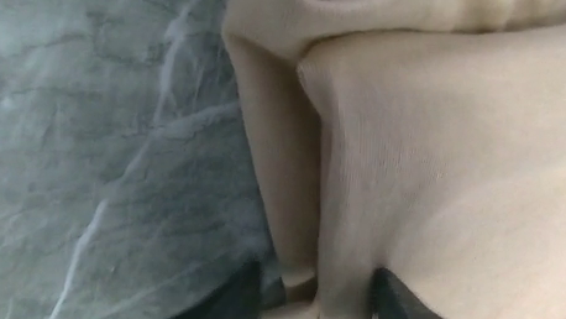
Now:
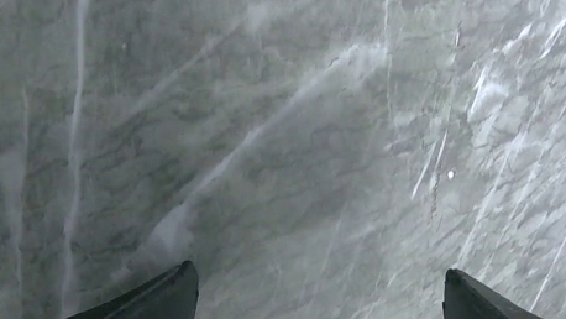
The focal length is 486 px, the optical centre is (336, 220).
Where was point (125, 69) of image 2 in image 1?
[108, 284]
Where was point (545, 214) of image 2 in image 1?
out of view
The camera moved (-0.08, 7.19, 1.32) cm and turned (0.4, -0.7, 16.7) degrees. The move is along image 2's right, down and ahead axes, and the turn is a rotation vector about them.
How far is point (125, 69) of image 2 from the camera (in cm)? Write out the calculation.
Match in image 1: (108, 284)
Lens distortion: small
With the camera's turn undone = (108, 284) rotated by (-0.4, 0.7, -16.7) degrees = (143, 349)
Shift in y = 349 - 69 = 280 px
Pixels from centre = 349 - 220 = 129 px
Depth = (focal length * move down - pixels from centre * move ahead) / shift = (486 * 7.19 - 129 * 1.32) / 280 = (3494.34 - 170.28) / 280 = 3324.06 / 280 = 11.9 cm
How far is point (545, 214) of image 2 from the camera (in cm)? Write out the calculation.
Match in image 1: out of view, so can't triangulate
Estimated depth: about 27.8 cm
